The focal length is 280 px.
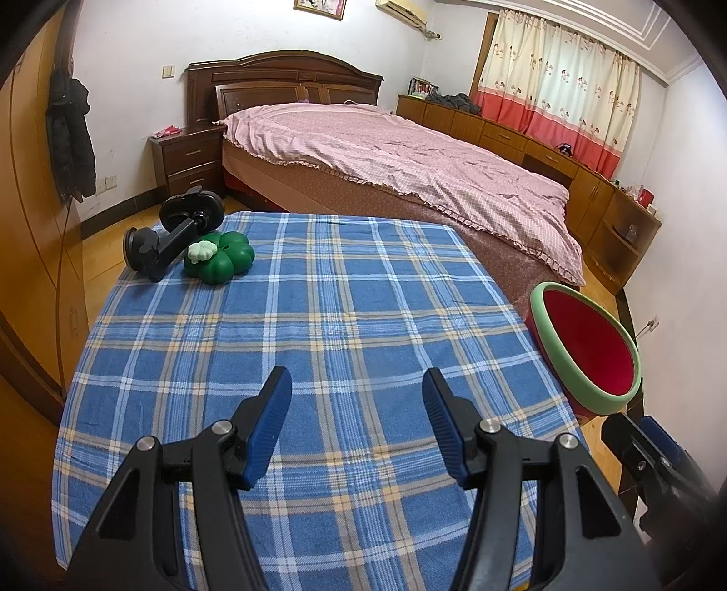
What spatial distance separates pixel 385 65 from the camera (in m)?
2.336

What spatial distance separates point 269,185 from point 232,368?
1.277 m

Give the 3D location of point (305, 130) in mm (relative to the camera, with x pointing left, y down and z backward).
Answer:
(307, -943, -1324)

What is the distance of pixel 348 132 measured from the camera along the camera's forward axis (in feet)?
4.775

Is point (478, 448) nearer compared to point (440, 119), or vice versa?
point (478, 448)

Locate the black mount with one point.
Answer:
(172, 231)

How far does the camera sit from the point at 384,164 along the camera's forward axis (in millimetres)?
986

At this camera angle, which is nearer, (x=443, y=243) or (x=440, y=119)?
(x=443, y=243)

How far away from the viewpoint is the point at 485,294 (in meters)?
0.374

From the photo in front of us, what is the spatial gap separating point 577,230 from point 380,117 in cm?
222.3

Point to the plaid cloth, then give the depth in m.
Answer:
[317, 318], 0.298 m

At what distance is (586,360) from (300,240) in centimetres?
56.4

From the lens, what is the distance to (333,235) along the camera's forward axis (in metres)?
0.422

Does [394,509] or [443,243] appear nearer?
[394,509]

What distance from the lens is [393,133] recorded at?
1652mm

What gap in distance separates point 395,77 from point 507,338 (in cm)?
356.6

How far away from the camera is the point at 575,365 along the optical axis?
0.256 meters

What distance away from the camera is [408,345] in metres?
0.288

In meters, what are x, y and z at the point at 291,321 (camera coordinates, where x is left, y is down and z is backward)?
(0.073, 0.022, -0.288)
